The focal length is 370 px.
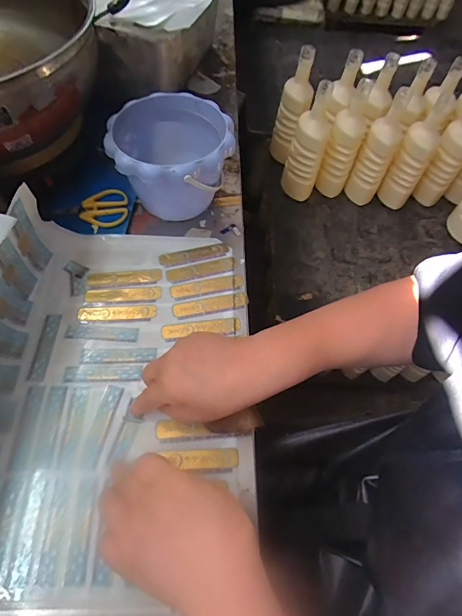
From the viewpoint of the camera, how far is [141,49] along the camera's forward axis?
0.545 metres

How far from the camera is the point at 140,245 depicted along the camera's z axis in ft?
1.646

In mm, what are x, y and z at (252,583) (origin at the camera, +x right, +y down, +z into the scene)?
(14, 184, 249)

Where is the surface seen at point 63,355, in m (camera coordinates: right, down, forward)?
(-0.191, 0.054, 0.425)

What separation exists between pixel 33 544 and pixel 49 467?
6.5 cm

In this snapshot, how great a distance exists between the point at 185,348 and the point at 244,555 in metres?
0.169

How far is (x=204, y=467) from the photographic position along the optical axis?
370mm

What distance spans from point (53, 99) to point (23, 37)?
21.3cm

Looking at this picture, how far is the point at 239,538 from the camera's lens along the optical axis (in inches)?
10.56

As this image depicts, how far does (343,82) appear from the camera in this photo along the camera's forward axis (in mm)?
869

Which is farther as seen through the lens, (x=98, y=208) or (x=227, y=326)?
(x=98, y=208)

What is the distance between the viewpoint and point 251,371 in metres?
0.328

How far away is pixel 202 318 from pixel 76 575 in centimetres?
27.7

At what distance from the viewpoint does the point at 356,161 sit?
0.895m

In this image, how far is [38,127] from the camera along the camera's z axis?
0.412 m

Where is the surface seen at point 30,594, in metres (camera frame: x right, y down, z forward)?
(-0.171, 0.245, 0.318)

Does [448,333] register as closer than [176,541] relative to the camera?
No

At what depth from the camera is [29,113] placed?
0.390 m

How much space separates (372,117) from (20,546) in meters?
1.022

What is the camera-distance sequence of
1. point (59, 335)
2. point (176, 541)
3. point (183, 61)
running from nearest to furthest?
point (176, 541), point (59, 335), point (183, 61)

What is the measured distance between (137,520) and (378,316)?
0.910 feet

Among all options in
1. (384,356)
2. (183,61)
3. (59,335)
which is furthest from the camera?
(183,61)
